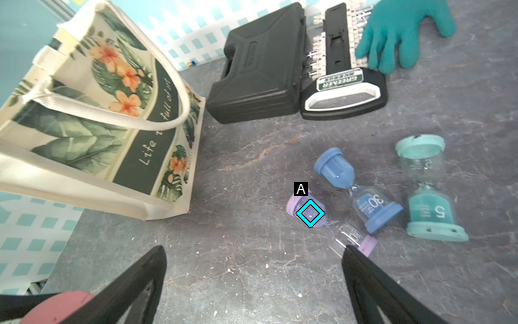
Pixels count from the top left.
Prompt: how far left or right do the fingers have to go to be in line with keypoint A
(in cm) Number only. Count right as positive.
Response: +6.9

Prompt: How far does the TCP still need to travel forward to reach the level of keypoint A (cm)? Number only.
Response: 11.2

